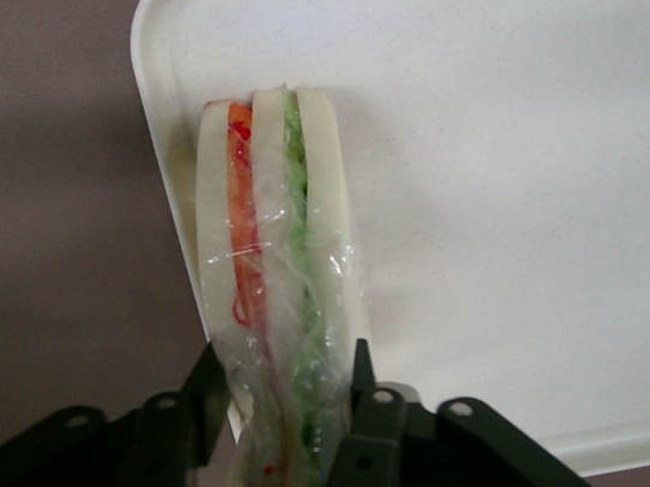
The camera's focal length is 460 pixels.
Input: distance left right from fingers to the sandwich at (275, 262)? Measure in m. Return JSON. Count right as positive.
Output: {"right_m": -0.008}
